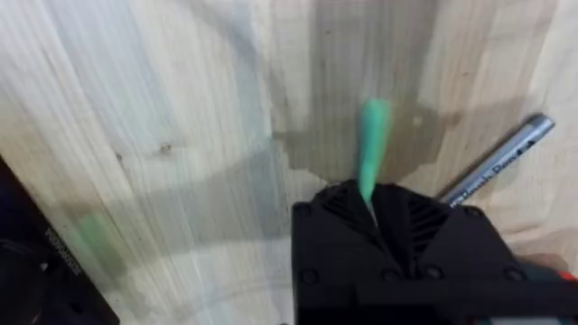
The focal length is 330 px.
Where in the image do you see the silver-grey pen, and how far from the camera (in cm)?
(501, 162), 19.5 cm

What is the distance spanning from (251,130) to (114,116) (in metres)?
0.07

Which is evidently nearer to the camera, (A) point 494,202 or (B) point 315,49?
(B) point 315,49

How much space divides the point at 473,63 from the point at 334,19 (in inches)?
3.01

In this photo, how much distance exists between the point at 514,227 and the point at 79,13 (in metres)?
0.29

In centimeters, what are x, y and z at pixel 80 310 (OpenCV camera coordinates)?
(-15.3, 10.7, 24.5)

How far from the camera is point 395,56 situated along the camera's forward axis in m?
0.16

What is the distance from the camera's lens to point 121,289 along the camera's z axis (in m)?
0.25

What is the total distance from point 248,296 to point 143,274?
0.08m

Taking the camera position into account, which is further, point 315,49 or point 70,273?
point 70,273

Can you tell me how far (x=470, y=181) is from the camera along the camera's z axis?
0.20 metres

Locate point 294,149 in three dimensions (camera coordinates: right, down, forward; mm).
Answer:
(5, -10, 190)

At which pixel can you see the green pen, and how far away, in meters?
[374,143], 0.187 meters

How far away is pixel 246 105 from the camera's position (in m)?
0.17

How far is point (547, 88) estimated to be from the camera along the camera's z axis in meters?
0.18

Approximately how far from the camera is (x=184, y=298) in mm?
262

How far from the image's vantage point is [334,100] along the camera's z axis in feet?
0.57

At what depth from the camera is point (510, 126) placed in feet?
0.62

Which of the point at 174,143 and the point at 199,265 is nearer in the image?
the point at 174,143
